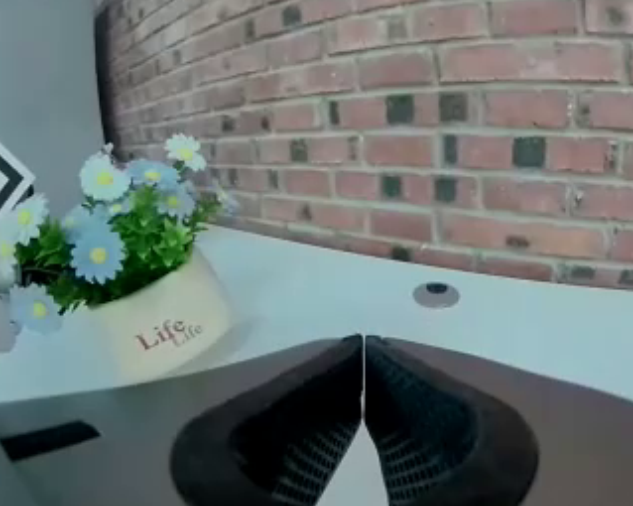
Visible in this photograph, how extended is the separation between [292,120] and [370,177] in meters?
0.176

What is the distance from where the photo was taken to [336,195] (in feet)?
1.674

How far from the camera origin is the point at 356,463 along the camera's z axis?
21.2 cm

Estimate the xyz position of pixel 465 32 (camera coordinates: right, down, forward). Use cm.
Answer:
(18.4, -27.7, 28.5)

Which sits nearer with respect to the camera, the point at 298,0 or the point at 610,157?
the point at 610,157

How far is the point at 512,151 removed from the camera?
0.320 meters

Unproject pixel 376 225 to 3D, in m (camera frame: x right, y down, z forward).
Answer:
(0.098, -0.045, 0.489)

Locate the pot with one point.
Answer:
(153, 334)

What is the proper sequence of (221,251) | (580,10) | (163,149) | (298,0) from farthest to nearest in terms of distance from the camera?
(163,149)
(221,251)
(298,0)
(580,10)

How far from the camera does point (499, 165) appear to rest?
0.338 metres

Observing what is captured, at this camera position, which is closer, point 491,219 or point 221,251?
point 491,219

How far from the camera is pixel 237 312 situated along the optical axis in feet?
1.339

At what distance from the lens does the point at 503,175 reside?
341mm

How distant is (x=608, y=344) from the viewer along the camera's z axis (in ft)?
0.752

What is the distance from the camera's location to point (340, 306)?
0.388 m

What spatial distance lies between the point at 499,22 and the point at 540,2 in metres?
0.059

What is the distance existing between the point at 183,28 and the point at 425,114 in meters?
0.603

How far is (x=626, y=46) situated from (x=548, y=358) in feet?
1.211
